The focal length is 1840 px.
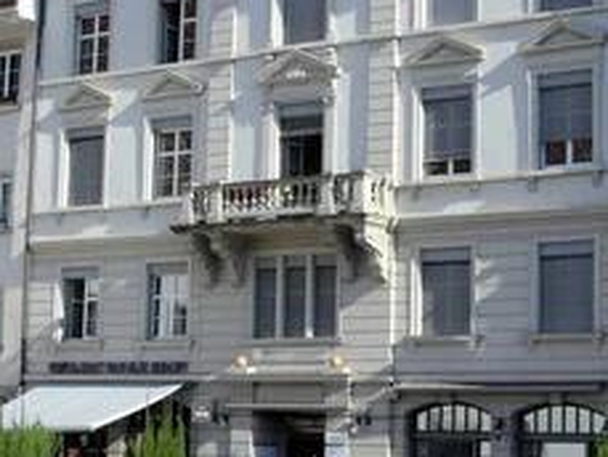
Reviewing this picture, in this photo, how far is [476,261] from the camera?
36.6 meters

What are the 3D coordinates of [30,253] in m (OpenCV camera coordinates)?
(-6.48, 0.60, 43.50)

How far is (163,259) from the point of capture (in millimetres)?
41164

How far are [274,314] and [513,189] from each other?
245 inches

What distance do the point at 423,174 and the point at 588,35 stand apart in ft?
14.9

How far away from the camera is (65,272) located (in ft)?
141

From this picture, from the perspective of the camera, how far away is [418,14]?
125ft

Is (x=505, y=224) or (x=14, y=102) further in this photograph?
(x=14, y=102)

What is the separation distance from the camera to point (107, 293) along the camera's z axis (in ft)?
138

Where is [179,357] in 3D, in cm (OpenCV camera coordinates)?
(-275, 283, 4058)

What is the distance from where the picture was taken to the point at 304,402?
38.4 metres

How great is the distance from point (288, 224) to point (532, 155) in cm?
534

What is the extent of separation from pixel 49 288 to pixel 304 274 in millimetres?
7311

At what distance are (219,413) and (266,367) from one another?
1576 millimetres

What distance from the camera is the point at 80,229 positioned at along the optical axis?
1678 inches

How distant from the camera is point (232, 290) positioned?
39852mm

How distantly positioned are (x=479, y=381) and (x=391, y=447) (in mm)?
2444

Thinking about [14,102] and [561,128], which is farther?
[14,102]

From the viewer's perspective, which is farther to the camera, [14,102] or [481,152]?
[14,102]

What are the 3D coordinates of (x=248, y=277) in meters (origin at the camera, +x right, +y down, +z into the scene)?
(-1.20, 1.06, 39.72)

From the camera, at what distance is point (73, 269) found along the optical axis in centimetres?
4278
